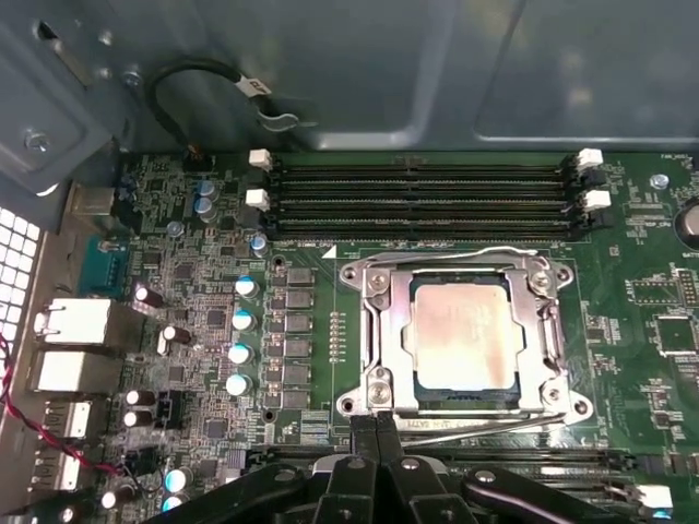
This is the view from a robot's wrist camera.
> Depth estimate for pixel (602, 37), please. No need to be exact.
15 centimetres
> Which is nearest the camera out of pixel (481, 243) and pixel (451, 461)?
Pixel (451, 461)
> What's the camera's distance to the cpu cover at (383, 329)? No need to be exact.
18 centimetres
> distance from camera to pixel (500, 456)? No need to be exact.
17 centimetres
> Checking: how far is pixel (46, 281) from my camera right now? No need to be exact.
16 centimetres
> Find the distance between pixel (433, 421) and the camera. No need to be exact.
17 centimetres
